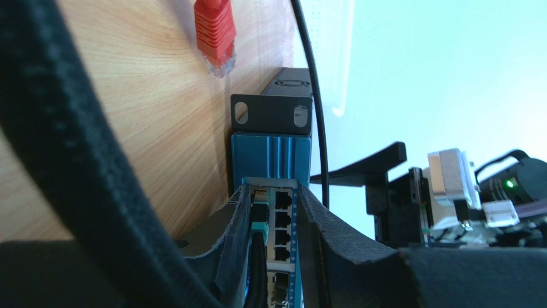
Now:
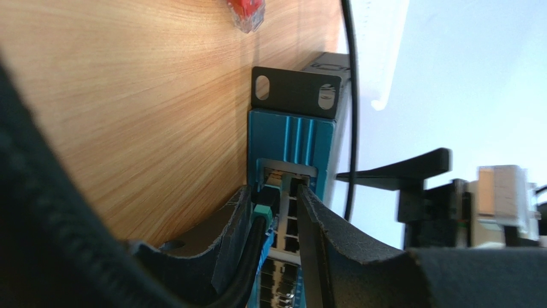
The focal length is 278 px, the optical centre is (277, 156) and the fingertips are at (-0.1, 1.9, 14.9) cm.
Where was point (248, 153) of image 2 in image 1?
[233, 173]
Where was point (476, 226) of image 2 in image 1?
[433, 205]
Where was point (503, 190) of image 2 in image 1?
[449, 170]
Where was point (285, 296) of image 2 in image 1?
[281, 303]
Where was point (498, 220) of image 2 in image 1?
[448, 196]
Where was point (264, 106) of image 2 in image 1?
[244, 129]
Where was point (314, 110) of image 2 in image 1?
[291, 128]
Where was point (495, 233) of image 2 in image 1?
[449, 208]
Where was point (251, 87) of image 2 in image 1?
[230, 113]
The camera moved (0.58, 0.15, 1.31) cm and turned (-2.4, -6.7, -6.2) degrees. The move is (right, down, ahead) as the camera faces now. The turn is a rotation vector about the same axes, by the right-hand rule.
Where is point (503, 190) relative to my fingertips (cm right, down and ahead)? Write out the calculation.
Match in image 1: (449, 170)
Lens distortion: small
With the camera's turn undone = (449, 170) rotated by (2.4, 6.7, 6.2) degrees = (495, 181)
Parallax in y = 181 − 190 = -9 px, too small to triangulate
Depth by eye ≈ 18.9 cm
Right of the camera ≈ 15.6 cm
Down from the camera ≈ 2.3 cm
Offset = (right, down, depth) − fingertips = (15.6, 2.3, 18.9) − (-0.1, 1.9, 14.9) = (15.7, 0.4, 4.0) cm
Between the fingers? no
